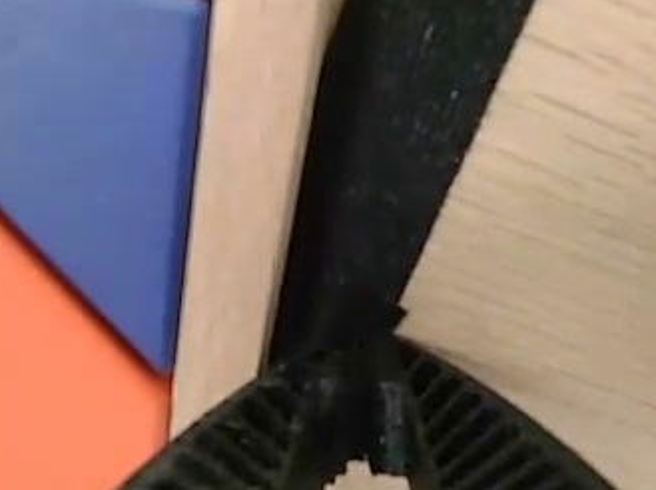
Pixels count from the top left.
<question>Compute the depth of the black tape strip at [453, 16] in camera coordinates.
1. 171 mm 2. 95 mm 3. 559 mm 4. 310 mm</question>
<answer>2</answer>
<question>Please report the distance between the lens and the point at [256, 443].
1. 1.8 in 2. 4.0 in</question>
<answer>2</answer>
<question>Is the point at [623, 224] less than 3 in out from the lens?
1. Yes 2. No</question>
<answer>2</answer>
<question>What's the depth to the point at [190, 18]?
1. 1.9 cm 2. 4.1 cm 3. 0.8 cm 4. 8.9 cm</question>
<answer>4</answer>
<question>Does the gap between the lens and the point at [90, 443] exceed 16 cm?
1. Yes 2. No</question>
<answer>2</answer>
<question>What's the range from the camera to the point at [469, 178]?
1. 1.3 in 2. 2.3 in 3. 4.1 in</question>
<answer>3</answer>
